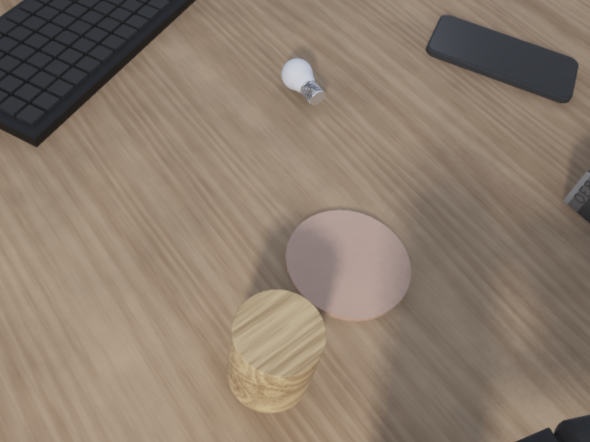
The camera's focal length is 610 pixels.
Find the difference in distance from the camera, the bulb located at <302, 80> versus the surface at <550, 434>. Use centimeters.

27.8

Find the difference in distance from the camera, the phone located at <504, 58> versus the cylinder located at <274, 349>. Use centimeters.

28.4

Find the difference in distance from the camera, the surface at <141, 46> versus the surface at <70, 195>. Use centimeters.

10.4

